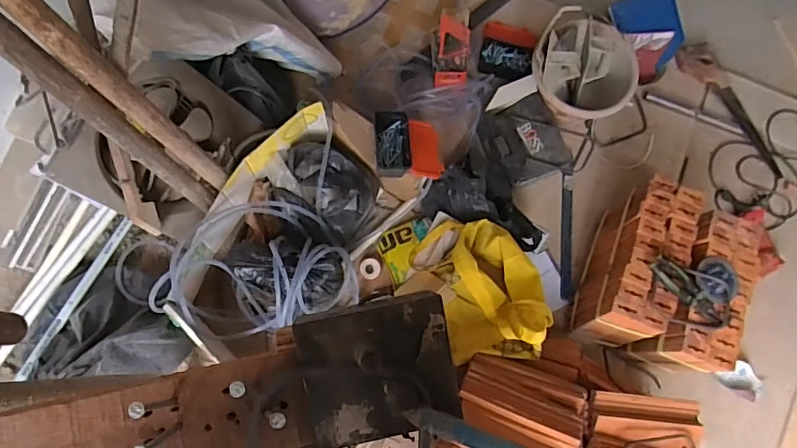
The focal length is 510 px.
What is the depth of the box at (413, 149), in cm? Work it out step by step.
Endpoints: (375, 145), (439, 145)
True size ≈ 14.6 cm
Apparent size = 439 − 375 = 64 px
Distance = focal length × true size ÷ apparent size = 510 × 14.6 ÷ 64 = 116.3 cm
